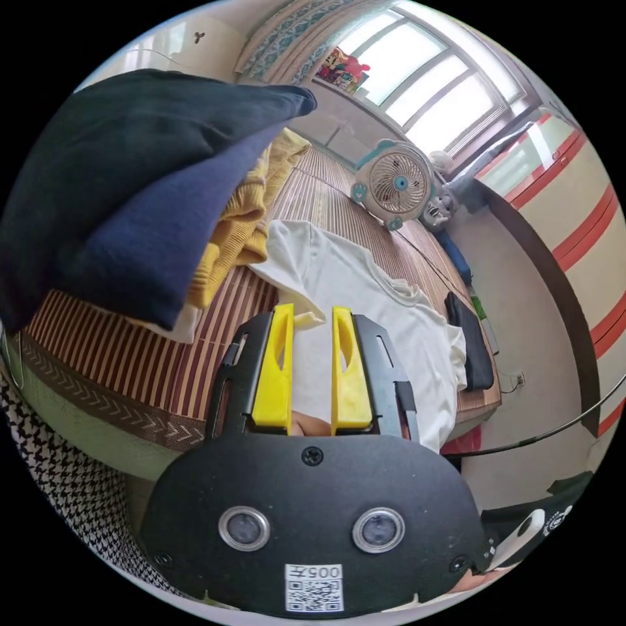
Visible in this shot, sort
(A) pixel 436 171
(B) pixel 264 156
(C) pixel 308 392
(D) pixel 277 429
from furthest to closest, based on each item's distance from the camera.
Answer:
(A) pixel 436 171
(C) pixel 308 392
(B) pixel 264 156
(D) pixel 277 429

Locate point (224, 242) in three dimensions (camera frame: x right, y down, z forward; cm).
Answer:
(-7.2, -5.9, 13.0)

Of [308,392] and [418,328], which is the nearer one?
[308,392]

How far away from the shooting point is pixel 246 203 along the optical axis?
0.125m

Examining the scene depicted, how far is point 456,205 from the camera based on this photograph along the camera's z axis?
1443 mm

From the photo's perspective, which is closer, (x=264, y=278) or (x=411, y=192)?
(x=264, y=278)

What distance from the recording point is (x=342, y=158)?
124.2 cm

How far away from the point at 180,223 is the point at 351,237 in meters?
0.505

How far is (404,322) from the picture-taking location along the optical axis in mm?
453

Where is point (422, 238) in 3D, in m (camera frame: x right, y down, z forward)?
(0.829, -0.601, 1.194)

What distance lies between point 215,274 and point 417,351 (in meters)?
0.476

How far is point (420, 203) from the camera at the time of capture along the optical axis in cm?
65.2

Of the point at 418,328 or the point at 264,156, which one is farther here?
the point at 418,328

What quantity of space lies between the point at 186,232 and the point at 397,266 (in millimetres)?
661

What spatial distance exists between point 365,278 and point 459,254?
182.3 cm

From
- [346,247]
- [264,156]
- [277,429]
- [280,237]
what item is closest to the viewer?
[277,429]

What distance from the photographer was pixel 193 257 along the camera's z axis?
0.216 feet

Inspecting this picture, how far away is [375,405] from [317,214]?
49.4 centimetres

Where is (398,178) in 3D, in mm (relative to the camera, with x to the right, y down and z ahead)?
(346, -575, 590)

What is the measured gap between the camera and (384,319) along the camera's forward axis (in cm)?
40.8

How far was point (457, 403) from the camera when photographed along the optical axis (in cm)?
44.9

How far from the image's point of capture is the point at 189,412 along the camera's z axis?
0.156 meters

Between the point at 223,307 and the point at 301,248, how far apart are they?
185mm
